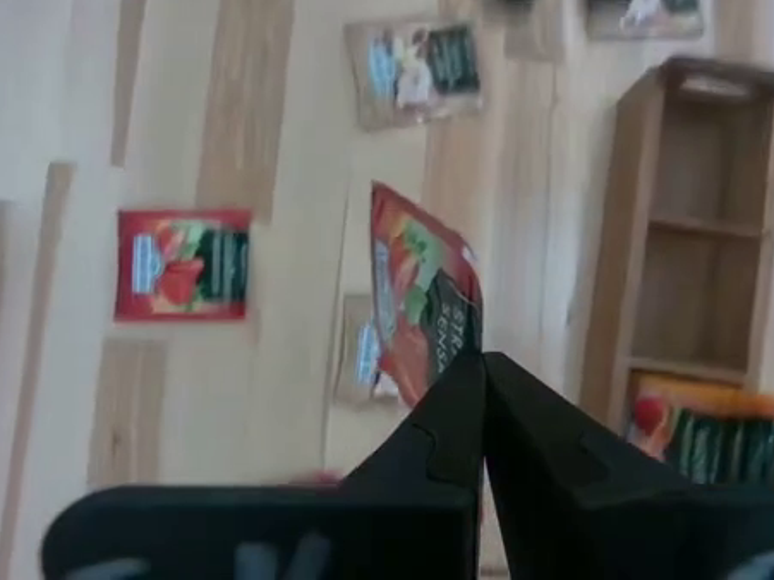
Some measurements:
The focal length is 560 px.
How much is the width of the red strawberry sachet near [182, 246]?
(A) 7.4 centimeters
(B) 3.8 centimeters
A

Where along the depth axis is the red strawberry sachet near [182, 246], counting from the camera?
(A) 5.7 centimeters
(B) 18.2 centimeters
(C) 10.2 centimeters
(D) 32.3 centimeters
D

